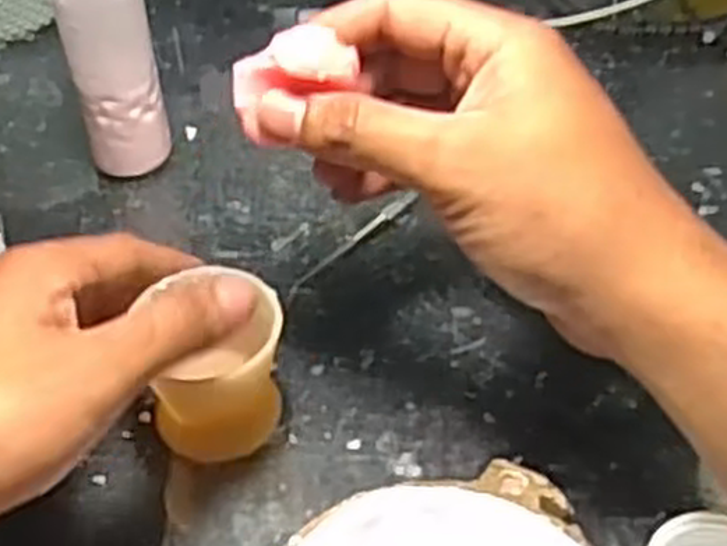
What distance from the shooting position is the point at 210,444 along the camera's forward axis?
1.222 ft

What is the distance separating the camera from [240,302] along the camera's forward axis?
34.2 cm

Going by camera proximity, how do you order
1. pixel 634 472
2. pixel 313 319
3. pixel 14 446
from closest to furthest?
pixel 14 446
pixel 634 472
pixel 313 319

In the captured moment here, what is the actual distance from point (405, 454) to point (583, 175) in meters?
0.125

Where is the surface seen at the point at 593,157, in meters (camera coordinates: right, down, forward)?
(0.064, -0.033, 0.302)

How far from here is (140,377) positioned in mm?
301

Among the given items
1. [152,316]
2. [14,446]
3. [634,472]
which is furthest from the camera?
[634,472]

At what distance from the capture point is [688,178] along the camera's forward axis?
47.8 centimetres

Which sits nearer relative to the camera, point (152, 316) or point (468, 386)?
point (152, 316)

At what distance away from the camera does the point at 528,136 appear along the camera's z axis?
0.989 ft

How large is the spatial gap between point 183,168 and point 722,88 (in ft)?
0.862

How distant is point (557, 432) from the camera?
15.00 inches

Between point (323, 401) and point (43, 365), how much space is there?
0.413 feet

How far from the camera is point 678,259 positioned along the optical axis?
293 millimetres

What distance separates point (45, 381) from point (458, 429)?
15.4 centimetres

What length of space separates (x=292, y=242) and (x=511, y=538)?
0.178m

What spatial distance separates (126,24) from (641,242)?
0.815 feet

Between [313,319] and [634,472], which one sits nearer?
[634,472]

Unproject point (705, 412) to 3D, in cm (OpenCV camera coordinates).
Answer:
(8.9, 3.6, 29.1)

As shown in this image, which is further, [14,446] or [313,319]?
[313,319]

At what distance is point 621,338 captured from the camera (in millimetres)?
303

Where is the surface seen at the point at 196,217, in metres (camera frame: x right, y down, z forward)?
(-0.074, -0.025, 0.471)

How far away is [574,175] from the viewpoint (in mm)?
299
